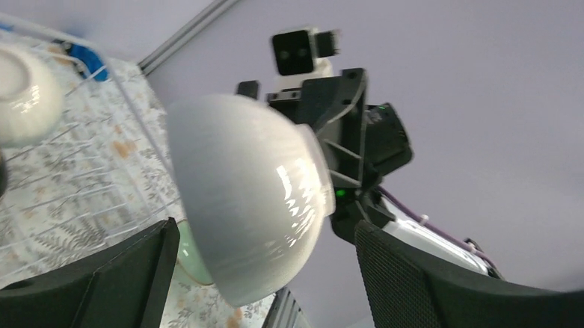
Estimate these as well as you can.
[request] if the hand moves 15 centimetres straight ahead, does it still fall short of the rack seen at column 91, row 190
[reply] yes
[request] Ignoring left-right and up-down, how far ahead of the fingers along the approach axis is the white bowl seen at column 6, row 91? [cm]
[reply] 19.7
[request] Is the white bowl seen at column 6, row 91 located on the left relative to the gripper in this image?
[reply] yes
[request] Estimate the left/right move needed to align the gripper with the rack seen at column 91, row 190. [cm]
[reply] left 27.5
